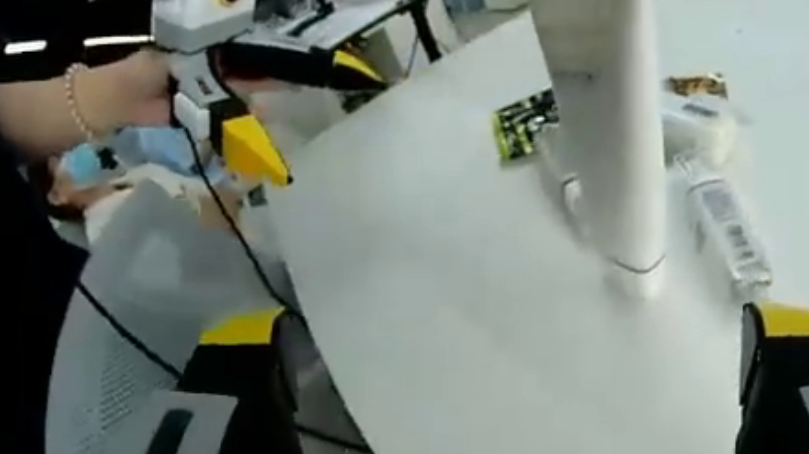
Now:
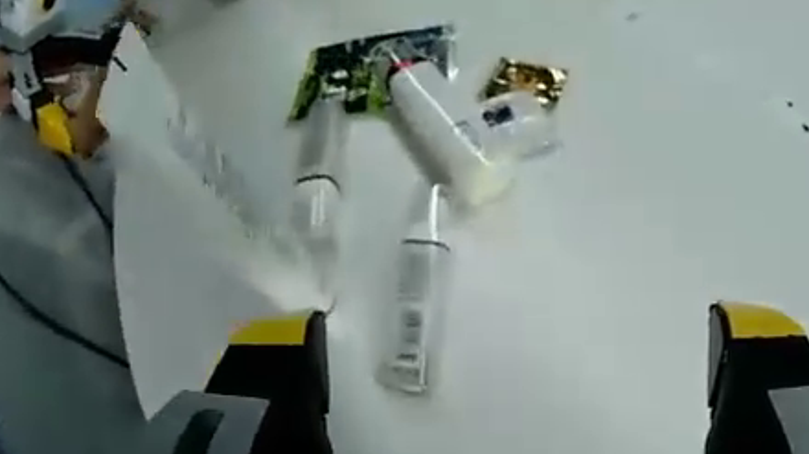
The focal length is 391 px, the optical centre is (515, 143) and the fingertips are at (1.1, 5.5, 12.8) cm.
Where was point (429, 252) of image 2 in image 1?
[718, 187]
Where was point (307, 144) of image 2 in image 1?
[552, 162]
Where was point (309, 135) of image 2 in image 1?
[550, 157]
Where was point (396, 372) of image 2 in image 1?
[741, 270]
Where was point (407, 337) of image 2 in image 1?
[737, 242]
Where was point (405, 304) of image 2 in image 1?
[722, 223]
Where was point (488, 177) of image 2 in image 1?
[721, 140]
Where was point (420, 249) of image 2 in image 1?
[709, 187]
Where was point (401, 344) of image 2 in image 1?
[735, 249]
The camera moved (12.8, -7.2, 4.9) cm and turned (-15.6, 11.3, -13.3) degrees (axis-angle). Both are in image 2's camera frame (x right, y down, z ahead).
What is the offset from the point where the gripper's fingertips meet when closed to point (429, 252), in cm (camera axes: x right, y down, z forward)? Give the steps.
Match in image 1: (718, 187)
Lens distortion: too large to triangulate
Estimated depth ~ 20.2 cm
Right of the camera ~ -4.7 cm
Down from the camera ~ 5.9 cm
Offset = (right, down, depth) - fingertips = (-4.7, 5.9, 20.2) - (1.1, 5.5, 12.8) = (-5.8, 0.4, 7.4) cm
Between the fingers? no
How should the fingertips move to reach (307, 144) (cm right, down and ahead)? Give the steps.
Match in image 1: (552, 162)
Lens distortion: too large to triangulate
Estimated depth ~ 25.4 cm
Right of the camera ~ -15.0 cm
Down from the camera ~ 0.0 cm
Offset = (right, down, depth) - fingertips = (-15.0, 0.0, 25.4) - (1.1, 5.5, 12.8) = (-16.1, -5.5, 12.6) cm
Between the fingers? no
